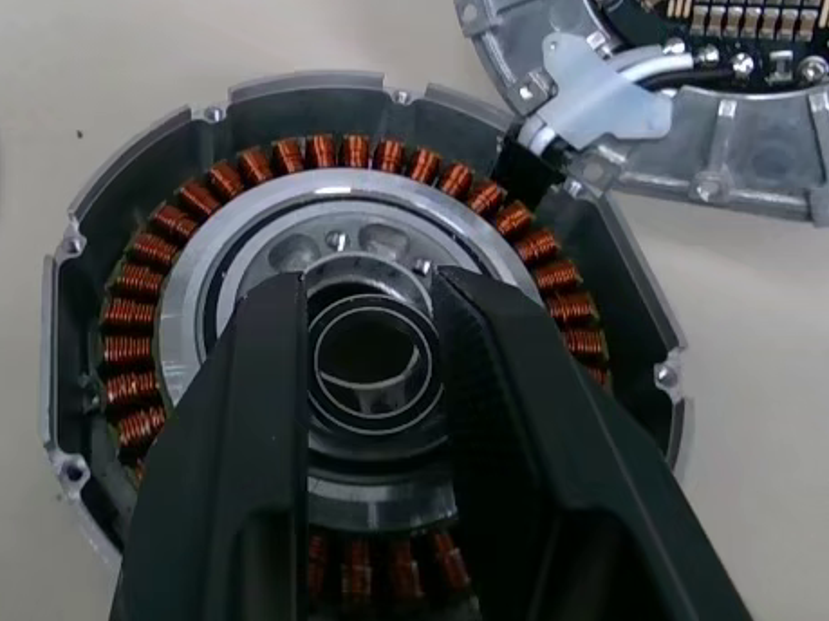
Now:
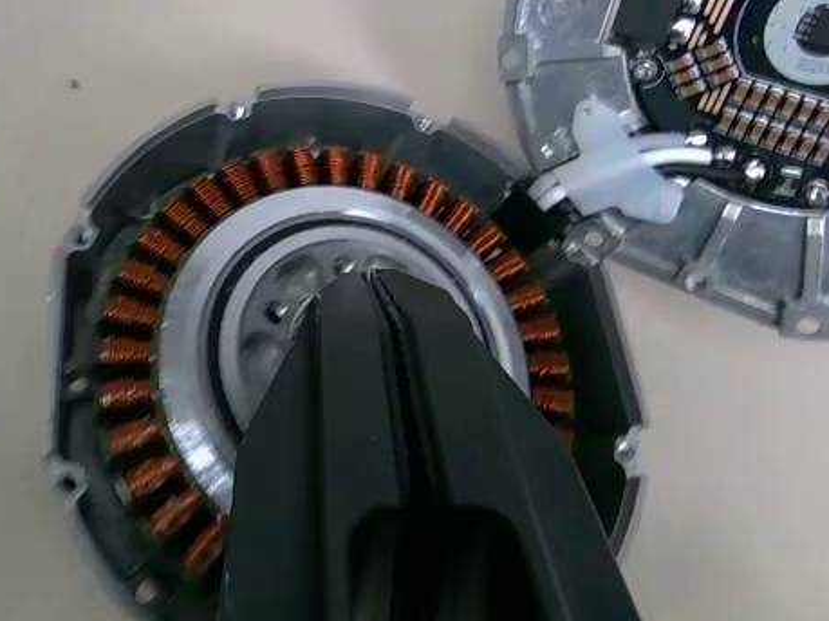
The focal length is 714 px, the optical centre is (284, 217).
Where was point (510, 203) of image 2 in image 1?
[504, 156]
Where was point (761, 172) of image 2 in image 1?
[750, 63]
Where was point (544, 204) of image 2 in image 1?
[536, 148]
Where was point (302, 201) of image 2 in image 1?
[289, 186]
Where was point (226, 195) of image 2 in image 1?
[214, 193]
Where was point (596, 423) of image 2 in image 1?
[631, 355]
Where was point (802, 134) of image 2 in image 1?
[781, 12]
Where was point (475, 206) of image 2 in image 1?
[471, 168]
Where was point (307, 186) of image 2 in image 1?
[293, 173]
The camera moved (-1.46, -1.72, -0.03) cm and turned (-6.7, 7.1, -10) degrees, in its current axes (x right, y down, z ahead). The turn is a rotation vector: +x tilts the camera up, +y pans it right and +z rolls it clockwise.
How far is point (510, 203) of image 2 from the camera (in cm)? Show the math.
Same point in image 1: (504, 156)
Lens distortion: small
Corrected for the turn = (504, 156) rotated by (6.7, -7.1, 10) degrees = (427, 105)
Parallax in y = 105 - 203 = -98 px
Pixels from centre = 105 - 217 = -112 px
Depth = (focal length * move down - pixels from centre * move ahead) / parallax = (714 * (-1.72) - (-112) * (-0.03)) / (-98) = (-1228.08 - 3.36) / (-98) = -1231.44 / (-98) = 12.6 cm
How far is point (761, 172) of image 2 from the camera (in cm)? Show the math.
Same point in image 1: (750, 63)
Lens distortion: small
Corrected for the turn = (750, 63) rotated by (6.7, -7.1, 10) degrees = (668, 61)
Parallax in y = 61 - 172 = -111 px
Pixels from centre = 61 - 217 = -156 px
Depth = (focal length * move down - pixels from centre * move ahead) / parallax = (714 * (-1.72) - (-156) * (-0.03)) / (-111) = (-1228.08 - 4.68) / (-111) = -1232.76 / (-111) = 11.1 cm
